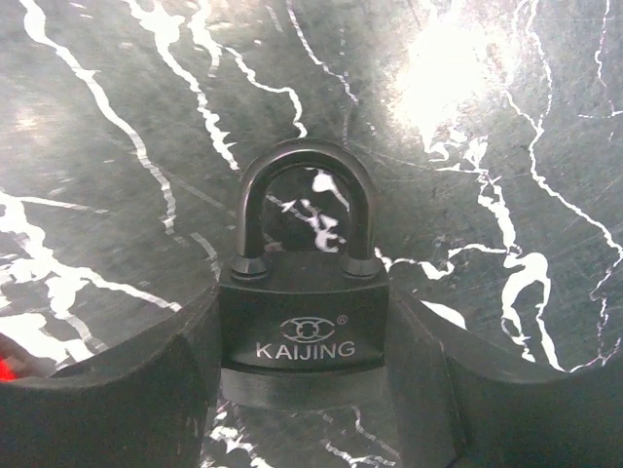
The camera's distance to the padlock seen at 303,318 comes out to 13 cm.
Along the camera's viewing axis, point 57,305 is 17 cm out.
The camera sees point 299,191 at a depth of 15 cm.
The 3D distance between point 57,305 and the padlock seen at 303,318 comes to 11 cm.
